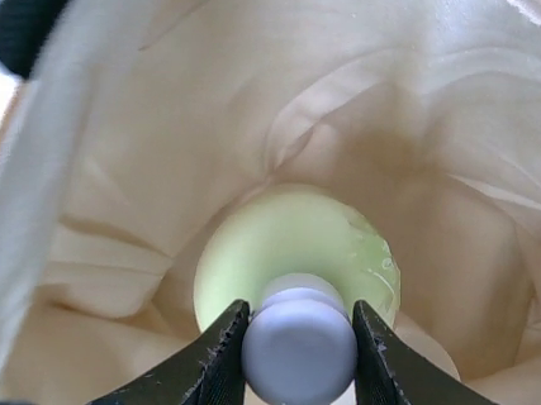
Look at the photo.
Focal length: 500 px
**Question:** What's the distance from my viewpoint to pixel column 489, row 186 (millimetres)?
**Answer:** 260 mm

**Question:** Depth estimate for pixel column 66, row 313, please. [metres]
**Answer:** 0.260 m

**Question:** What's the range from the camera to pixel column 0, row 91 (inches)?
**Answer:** 14.2 in

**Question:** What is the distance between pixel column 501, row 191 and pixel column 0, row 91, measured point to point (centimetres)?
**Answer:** 33.1 cm

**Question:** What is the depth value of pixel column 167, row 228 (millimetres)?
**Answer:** 260 mm

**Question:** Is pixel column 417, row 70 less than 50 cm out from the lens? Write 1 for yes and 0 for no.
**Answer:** 1

